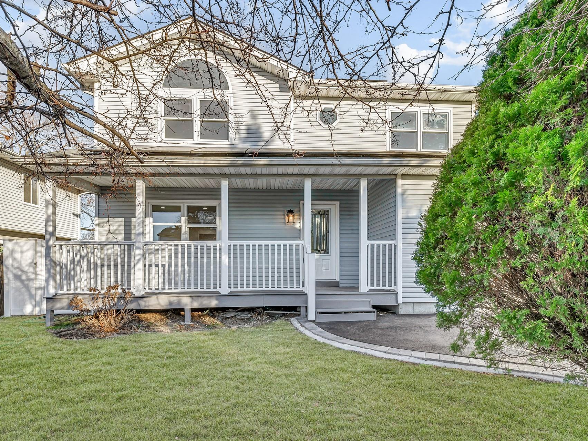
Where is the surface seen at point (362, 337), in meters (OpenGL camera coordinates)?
(1.08, -1.83, -5.45)

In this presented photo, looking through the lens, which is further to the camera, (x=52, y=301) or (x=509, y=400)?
(x=52, y=301)

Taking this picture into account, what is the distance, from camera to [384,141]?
9213 millimetres

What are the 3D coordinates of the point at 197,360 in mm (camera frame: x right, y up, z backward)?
(-1269, -1834, -4535)

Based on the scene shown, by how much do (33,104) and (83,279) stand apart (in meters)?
4.83

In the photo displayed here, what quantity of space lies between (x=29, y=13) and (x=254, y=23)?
1.77 m

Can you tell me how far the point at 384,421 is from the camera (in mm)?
2938

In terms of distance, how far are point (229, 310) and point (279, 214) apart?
2.74 metres

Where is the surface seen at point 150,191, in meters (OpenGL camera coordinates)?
(-3.53, 0.71, -8.42)

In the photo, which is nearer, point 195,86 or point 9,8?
point 9,8

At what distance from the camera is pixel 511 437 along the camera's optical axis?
2708 millimetres

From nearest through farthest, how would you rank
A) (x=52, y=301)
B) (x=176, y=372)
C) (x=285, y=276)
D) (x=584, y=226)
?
1. (x=584, y=226)
2. (x=176, y=372)
3. (x=52, y=301)
4. (x=285, y=276)

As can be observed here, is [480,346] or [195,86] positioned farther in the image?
[195,86]

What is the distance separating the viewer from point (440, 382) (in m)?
3.70

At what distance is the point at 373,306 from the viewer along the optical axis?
8141 millimetres

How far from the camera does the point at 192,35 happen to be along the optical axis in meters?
3.89

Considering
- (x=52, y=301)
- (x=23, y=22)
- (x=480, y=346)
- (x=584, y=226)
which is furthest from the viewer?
(x=52, y=301)

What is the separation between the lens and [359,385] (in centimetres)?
366

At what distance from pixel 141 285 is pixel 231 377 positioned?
3726 millimetres

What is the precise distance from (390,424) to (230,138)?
7200 mm

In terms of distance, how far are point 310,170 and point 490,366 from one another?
5.12 meters

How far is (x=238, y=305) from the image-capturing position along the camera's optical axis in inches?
273

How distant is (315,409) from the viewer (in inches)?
124
